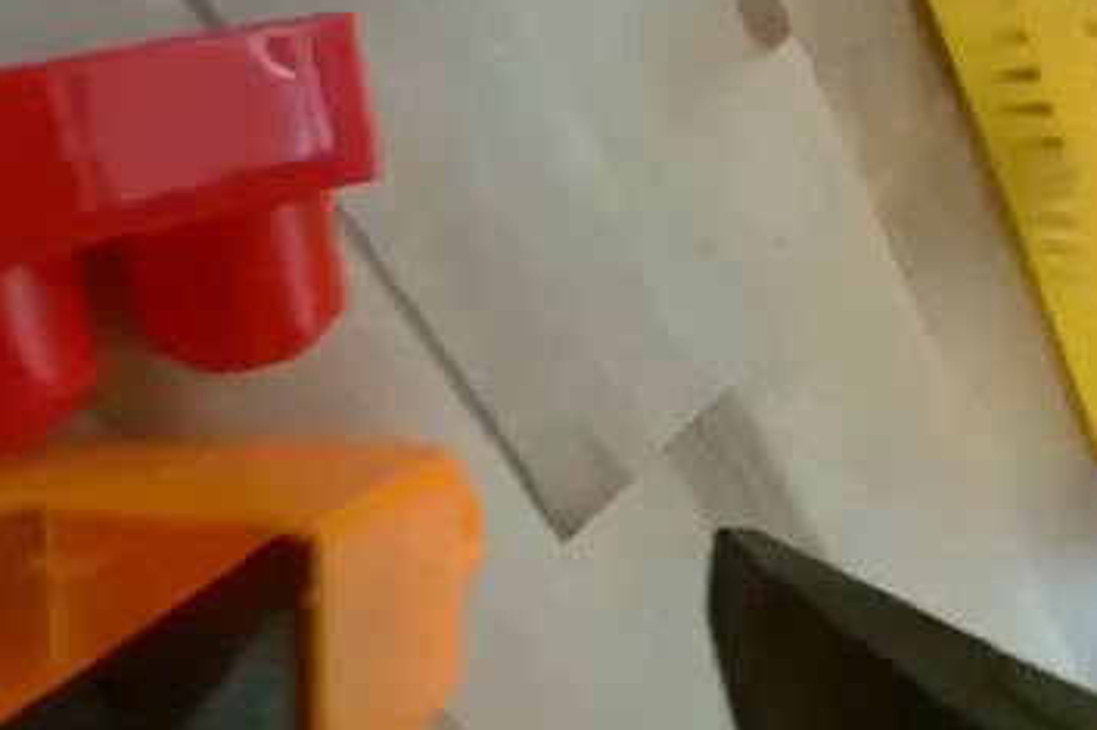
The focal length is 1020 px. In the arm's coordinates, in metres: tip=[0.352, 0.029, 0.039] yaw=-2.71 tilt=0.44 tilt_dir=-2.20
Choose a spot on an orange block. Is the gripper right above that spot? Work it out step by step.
Orange block: pixel (352, 563)
Where the gripper would land: (460, 541)
Offset right in the picture ≈ -0.021 m
Offset up in the picture ≈ 0.005 m (measured parallel to the ground, though from here the point appears below the landing spot)
Picture right, in the arm's axes = (cos(yaw), sin(yaw)) = (cos(-2.71), sin(-2.71)) = (-0.908, -0.418)
Picture up, in the arm's axes = (-sin(yaw), cos(yaw)) = (0.418, -0.908)
Move = offset right × picture right + offset up × picture up = -0.021 × (-0.908, -0.418) + 0.005 × (0.418, -0.908) = (0.021, 0.004) m
Target = tip + move = (0.352, 0.029) + (0.021, 0.004) = (0.373, 0.033) m
Length of the move = √(0.021² + 0.004²) = 0.021 m
Lined up (within 0.02 m)? 0.021 ≥ 0.02, so no
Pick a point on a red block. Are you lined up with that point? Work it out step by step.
Red block: pixel (41, 159)
Where the gripper would land: (460, 541)
Offset right in the picture ≈ -0.047 m
Offset up in the picture ≈ 0.045 m
Picture right, in the arm's axes = (cos(yaw), sin(yaw)) = (cos(-2.71), sin(-2.71)) = (-0.908, -0.418)
Picture up, in the arm's axes = (-sin(yaw), cos(yaw)) = (0.418, -0.908)
Move = offset right × picture right + offset up × picture up = -0.047 × (-0.908, -0.418) + 0.045 × (0.418, -0.908) = (0.061, -0.021) m
Target = tip + move = (0.352, 0.029) + (0.061, -0.021) = (0.413, 0.008) m
Length of the move = √(0.061² + (-0.021)²) = 0.065 m
Lined up (within 0.02 m)? 0.065 ≥ 0.02, so no
